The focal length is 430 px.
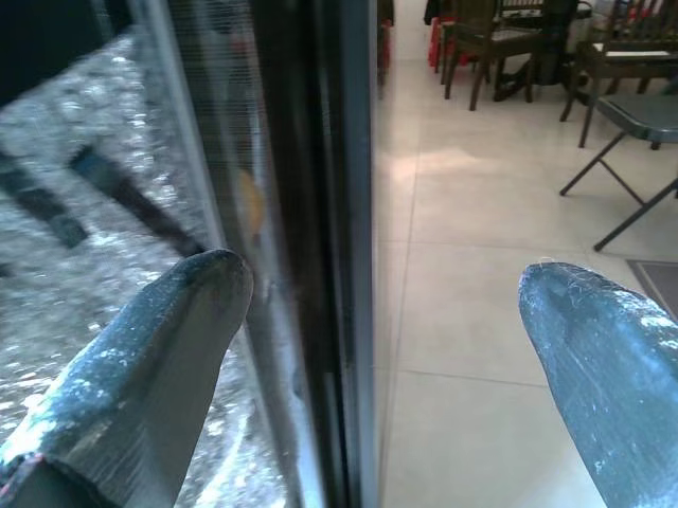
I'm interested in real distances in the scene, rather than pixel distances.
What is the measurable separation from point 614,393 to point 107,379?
0.076 m

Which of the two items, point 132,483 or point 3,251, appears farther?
point 3,251

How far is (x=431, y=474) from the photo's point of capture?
0.885m

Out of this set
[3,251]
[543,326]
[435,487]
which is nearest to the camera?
[543,326]

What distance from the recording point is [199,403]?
0.251 ft

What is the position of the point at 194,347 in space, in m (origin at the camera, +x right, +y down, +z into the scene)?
(-0.024, 0.017, 0.073)

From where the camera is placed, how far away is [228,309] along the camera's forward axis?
0.092 metres

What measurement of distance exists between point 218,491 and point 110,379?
29.7cm

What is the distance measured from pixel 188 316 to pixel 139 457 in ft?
0.070

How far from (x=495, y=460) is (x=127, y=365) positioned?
101.0cm

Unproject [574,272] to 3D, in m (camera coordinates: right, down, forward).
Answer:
(0.047, 0.004, 0.085)

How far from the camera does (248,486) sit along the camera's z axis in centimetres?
32.0

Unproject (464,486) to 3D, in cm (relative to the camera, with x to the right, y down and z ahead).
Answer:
(25.7, 47.9, 86.4)

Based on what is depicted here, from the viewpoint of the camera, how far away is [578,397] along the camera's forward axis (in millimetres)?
78

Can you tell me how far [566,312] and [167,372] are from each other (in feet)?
0.232

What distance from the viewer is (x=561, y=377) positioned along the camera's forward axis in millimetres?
84

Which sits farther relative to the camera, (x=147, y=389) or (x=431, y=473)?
(x=431, y=473)

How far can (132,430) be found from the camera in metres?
0.056

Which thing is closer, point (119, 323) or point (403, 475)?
point (119, 323)

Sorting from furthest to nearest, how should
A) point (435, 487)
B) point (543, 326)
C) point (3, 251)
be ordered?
1. point (435, 487)
2. point (3, 251)
3. point (543, 326)

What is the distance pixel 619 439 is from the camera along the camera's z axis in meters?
0.067

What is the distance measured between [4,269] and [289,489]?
26.7 cm

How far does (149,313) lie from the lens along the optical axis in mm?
67
